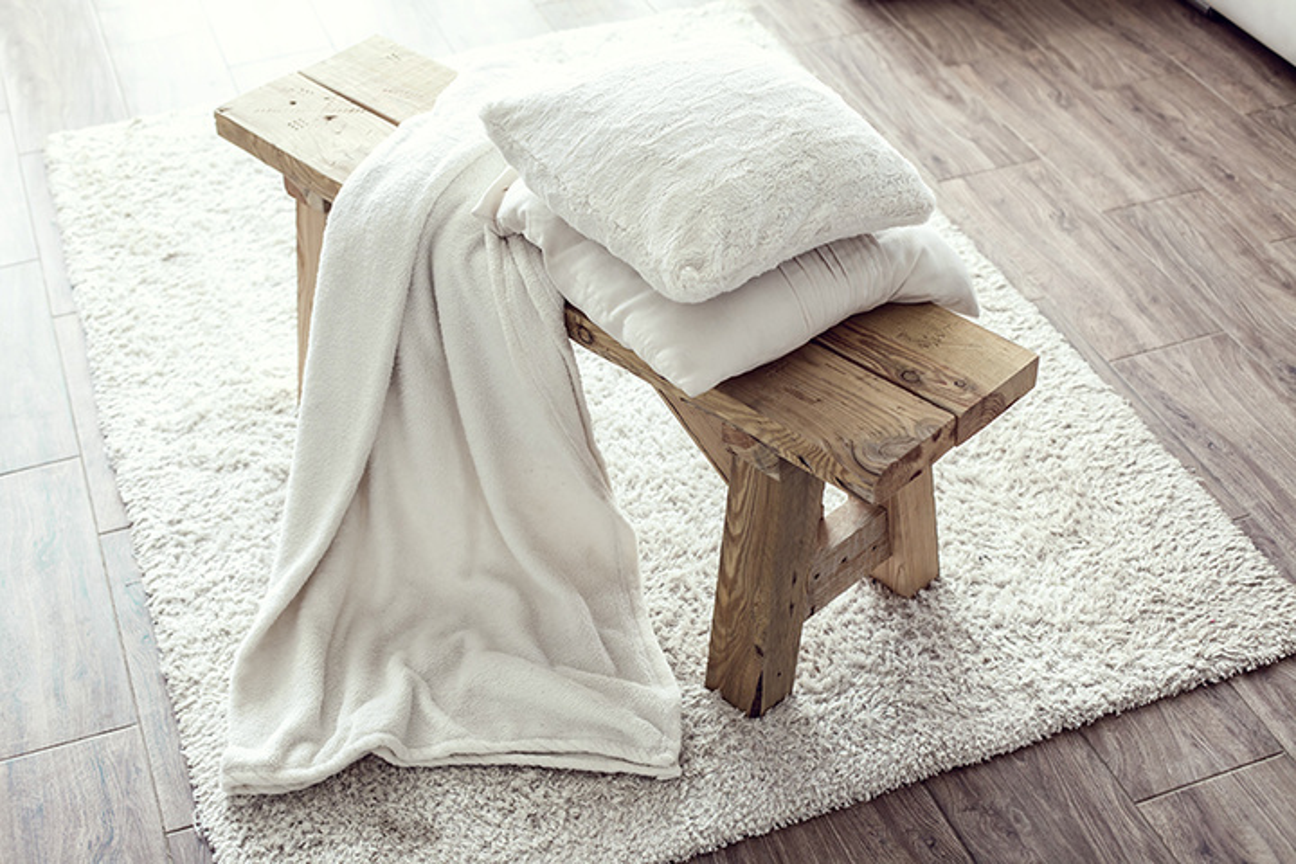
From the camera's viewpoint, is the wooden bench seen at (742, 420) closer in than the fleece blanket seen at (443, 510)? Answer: Yes.
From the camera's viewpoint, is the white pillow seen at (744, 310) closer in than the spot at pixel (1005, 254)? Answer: Yes.
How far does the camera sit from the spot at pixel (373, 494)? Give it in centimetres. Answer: 215.0 centimetres.
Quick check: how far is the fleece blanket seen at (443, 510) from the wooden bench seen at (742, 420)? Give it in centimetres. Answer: 43.8 centimetres.
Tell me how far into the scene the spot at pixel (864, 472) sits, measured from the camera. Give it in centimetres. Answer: 181.1 centimetres.
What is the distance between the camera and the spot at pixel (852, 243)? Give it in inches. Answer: 75.5 inches.
